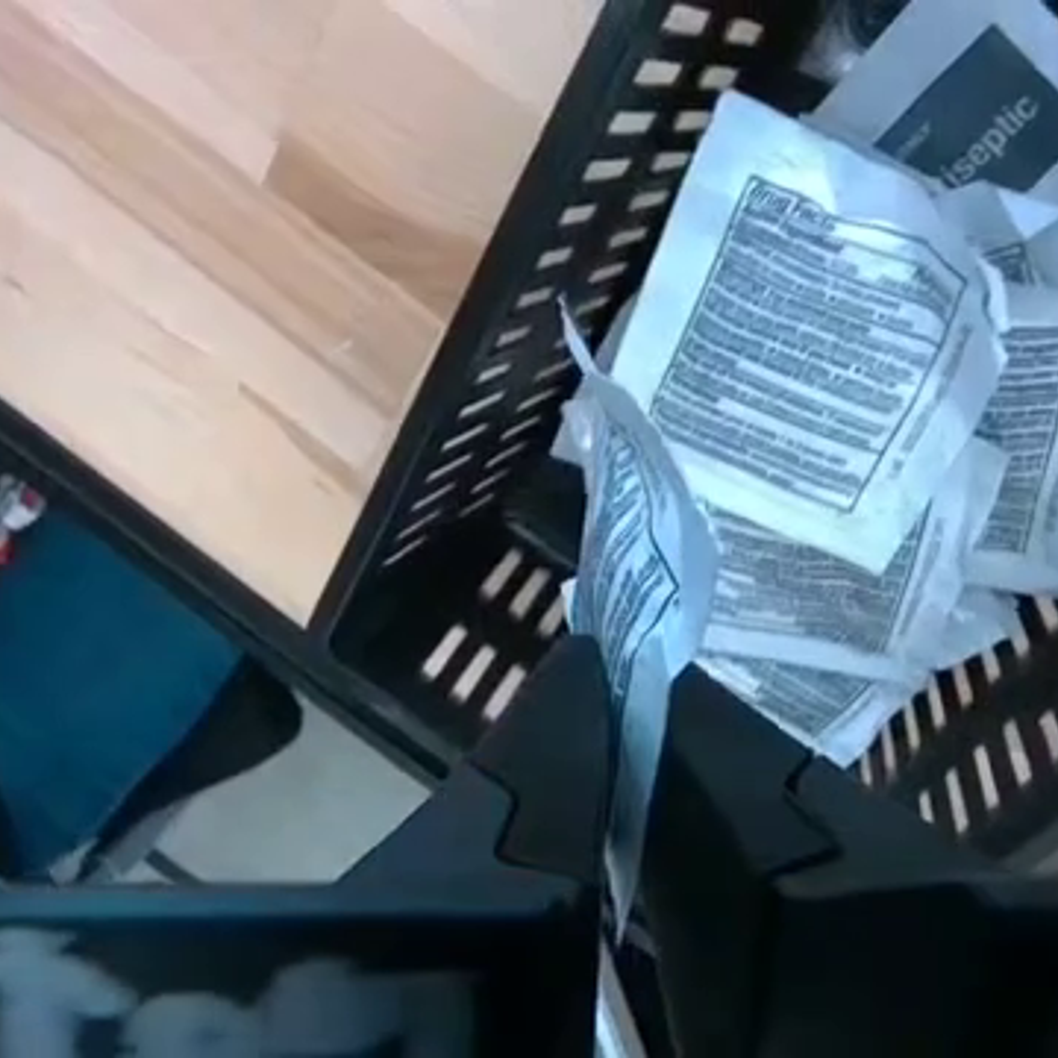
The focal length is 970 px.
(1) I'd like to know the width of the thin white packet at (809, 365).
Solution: Around 0.049 meters, I'd say.
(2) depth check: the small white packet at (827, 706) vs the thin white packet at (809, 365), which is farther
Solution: Looks like the small white packet.
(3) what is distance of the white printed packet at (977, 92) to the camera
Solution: Roughly 0.131 meters from the viewpoint.
